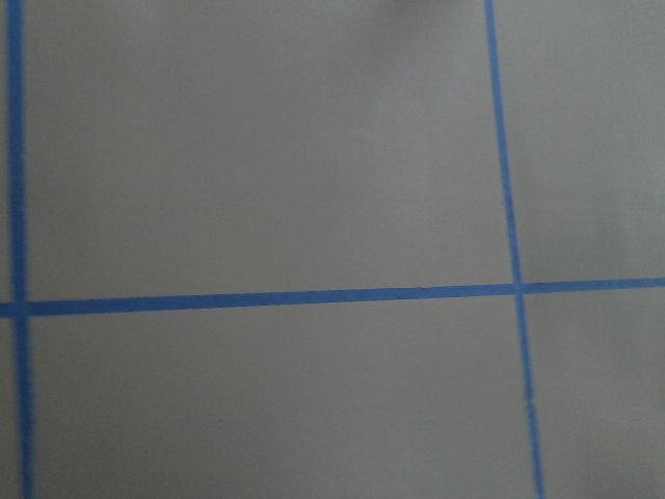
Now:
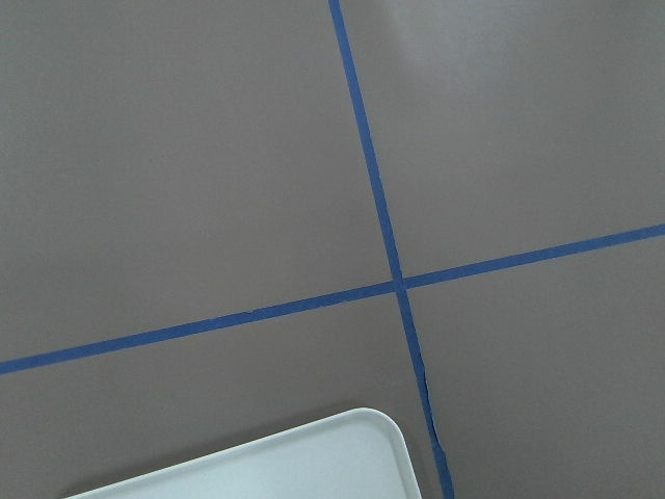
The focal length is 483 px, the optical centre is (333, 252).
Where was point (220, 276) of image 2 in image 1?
out of view
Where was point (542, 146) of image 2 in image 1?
[233, 161]
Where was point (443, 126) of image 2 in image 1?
[104, 99]
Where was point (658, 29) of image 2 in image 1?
[406, 66]
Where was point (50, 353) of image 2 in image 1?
out of view
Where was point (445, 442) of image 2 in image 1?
out of view
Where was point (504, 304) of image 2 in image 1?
[122, 351]
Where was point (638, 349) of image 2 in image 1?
[279, 428]
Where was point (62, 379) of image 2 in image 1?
out of view
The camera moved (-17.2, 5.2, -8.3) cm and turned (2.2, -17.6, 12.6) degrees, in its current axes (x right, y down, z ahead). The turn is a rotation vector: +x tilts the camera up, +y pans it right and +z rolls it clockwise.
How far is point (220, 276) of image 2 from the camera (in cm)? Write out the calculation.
In image 1: out of view, so can't triangulate
Estimated depth ≈ 42.4 cm
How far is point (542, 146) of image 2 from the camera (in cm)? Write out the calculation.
In image 1: (233, 161)
Lens distortion: small
With the camera's turn undone = (233, 161) rotated by (-2.2, 17.6, -12.6) degrees = (367, 189)
Shift in x = 367 − 542 = -175 px
Pixels from centre = 367 − 333 = 34 px
Depth = (focal length × move right − pixels from centre × move ahead) / shift = (483 × (-17.2) − 34 × (-8.3)) / (-175) = (-8307.6 − (-282.2)) / (-175) = -8025.4 / (-175) = 45.9 cm
